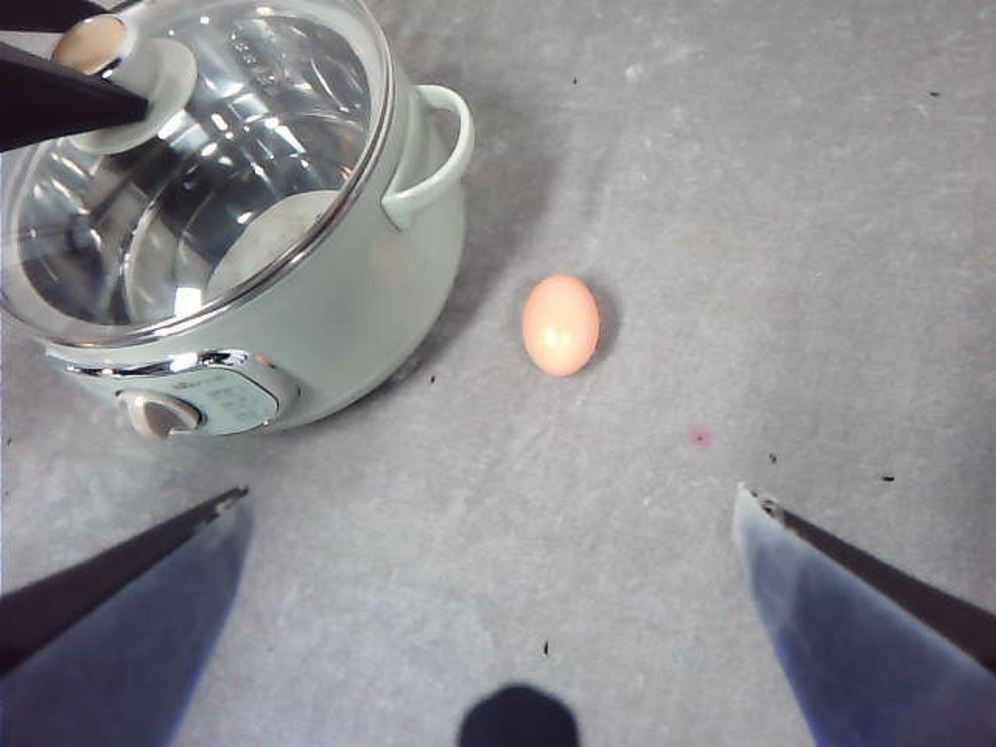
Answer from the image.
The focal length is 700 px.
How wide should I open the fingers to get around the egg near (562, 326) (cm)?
4.2
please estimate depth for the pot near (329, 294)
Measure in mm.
324
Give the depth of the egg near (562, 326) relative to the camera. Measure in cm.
37.3
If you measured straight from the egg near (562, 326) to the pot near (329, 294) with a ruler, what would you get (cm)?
12.2
